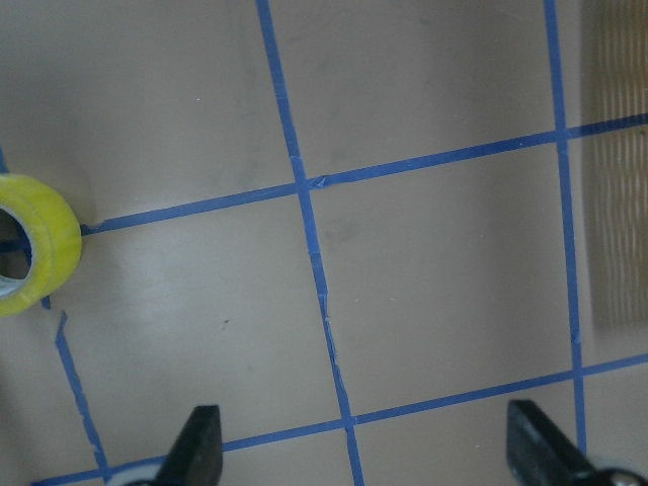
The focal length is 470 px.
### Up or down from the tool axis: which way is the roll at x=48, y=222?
The gripper should go up.

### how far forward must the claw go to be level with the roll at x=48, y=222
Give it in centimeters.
It's 21.6cm.

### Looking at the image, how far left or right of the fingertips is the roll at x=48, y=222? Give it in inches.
9.1in left, roughly.

